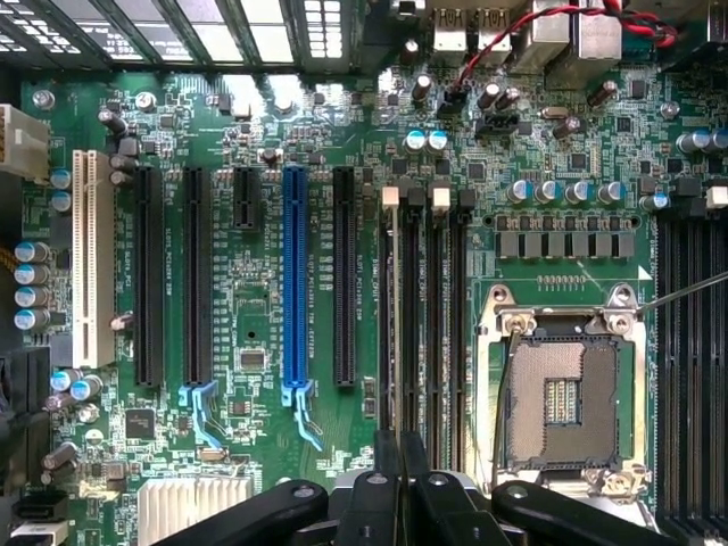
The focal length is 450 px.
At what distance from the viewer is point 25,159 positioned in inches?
6.81

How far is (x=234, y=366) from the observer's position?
19.1cm

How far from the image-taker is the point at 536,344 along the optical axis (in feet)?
0.638

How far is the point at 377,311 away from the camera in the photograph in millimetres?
194

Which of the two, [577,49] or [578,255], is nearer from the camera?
[577,49]

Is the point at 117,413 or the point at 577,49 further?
the point at 117,413

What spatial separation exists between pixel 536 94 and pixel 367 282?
0.366 ft

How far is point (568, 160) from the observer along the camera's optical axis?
7.76 inches

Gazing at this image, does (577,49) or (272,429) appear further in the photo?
(272,429)

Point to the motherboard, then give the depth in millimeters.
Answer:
(261, 284), 192 millimeters

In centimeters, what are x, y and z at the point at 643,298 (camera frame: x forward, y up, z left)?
(19.9, -0.9, -12.6)

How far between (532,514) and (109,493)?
0.179 m

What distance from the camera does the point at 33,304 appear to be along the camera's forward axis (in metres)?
0.180

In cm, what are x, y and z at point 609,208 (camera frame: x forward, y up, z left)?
(19.8, 3.1, -11.0)

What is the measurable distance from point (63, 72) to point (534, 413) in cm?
24.9

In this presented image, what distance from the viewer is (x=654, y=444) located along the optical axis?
19.9 centimetres

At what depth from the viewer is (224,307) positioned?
7.53 inches

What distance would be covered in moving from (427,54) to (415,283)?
100mm
